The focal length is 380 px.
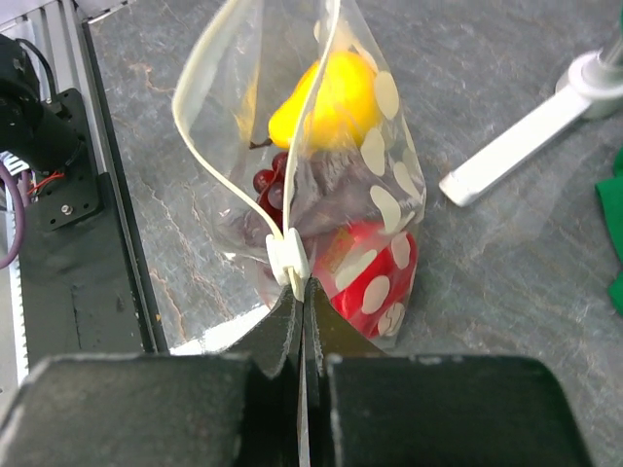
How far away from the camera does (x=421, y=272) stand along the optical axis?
334 millimetres

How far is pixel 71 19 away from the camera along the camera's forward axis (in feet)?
1.86

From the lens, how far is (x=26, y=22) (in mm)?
580

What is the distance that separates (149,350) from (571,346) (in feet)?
1.18

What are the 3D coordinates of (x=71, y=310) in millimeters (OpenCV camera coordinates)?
(-238, 76, 376)

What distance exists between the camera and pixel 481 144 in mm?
370

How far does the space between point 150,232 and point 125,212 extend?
44 millimetres

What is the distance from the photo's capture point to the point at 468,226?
13.47 inches

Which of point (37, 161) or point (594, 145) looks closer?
point (594, 145)

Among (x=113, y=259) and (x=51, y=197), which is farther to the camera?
(x=51, y=197)

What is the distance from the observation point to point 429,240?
1.127ft

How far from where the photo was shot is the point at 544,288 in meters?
0.31

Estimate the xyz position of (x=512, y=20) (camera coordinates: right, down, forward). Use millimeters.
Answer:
(227, -239, 421)

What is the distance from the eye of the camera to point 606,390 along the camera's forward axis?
0.28m

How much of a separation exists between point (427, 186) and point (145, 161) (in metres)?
0.31

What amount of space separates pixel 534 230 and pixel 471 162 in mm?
80

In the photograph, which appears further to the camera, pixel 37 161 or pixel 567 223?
pixel 37 161
